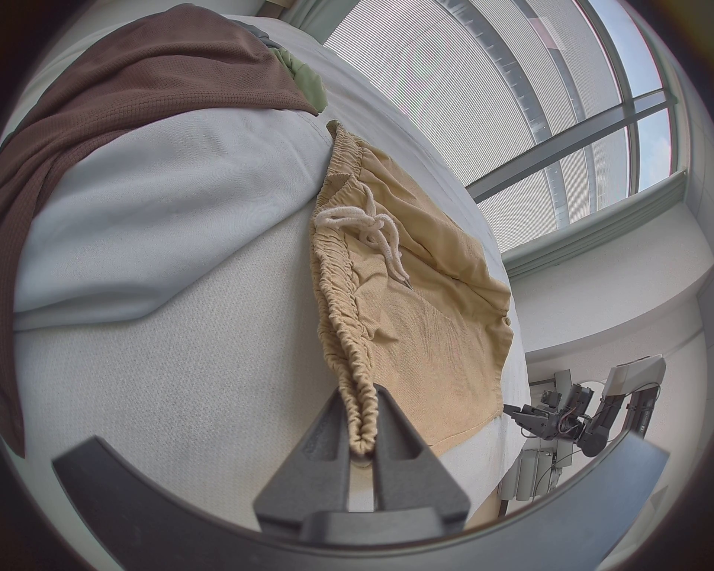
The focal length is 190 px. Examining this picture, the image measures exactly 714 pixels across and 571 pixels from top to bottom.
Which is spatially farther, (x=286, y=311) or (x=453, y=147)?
(x=453, y=147)

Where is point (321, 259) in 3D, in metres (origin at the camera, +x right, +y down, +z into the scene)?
(-0.021, -0.016, 0.111)

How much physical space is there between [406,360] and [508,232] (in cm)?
180.2

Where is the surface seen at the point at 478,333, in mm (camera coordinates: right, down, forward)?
(210, 82, 297)

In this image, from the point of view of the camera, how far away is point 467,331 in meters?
0.270

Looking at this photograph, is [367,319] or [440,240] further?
[440,240]

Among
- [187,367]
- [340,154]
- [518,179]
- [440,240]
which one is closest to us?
[187,367]

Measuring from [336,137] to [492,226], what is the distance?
1.687m

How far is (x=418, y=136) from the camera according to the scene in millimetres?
647

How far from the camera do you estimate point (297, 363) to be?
10.7cm

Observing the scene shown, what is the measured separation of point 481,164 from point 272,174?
1530 millimetres

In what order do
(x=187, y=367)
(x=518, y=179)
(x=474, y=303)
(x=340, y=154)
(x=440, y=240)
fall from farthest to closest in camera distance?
(x=518, y=179) > (x=474, y=303) > (x=440, y=240) > (x=340, y=154) > (x=187, y=367)

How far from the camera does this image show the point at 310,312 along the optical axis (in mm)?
125

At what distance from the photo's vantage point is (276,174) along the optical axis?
11.5cm

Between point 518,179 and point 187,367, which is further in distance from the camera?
point 518,179

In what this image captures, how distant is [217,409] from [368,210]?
0.153m

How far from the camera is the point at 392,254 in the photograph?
0.538 ft

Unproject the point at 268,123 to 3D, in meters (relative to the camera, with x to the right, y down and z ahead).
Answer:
(-0.065, -0.121, 0.108)

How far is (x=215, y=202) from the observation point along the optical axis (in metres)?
0.086

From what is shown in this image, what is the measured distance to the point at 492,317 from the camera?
0.314 m

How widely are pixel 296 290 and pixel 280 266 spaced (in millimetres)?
20

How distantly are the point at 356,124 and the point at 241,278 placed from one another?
33.3cm

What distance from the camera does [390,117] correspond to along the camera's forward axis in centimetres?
47.0
